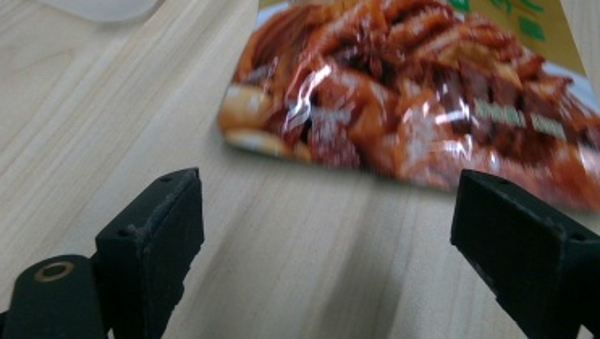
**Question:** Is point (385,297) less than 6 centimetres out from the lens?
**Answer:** No.

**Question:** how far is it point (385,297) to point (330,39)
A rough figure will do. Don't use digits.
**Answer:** Eleven centimetres.

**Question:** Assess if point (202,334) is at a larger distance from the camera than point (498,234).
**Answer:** Yes.

